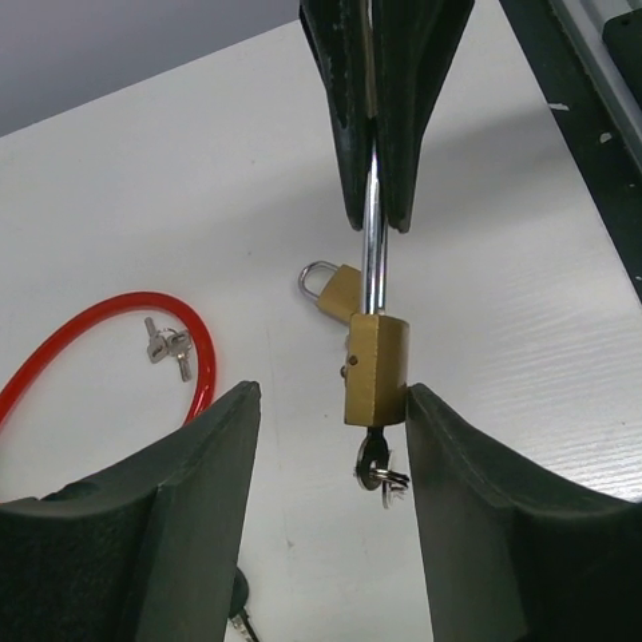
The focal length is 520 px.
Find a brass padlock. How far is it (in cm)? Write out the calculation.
Pixel: (376, 361)
Edges: (372, 426), (377, 315)
Apparent span = sqrt((377 - 372)**2 + (426 - 315)**2) = 111 px
Actual span ~ 2.6 cm
Depth = focal length * actual span / apparent span = 520 * 2.6 / 111 = 12.2 cm
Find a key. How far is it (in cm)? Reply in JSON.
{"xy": [240, 621], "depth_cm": 29.8}
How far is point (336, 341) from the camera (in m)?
0.357
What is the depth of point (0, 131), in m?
0.634
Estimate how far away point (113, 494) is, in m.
0.073
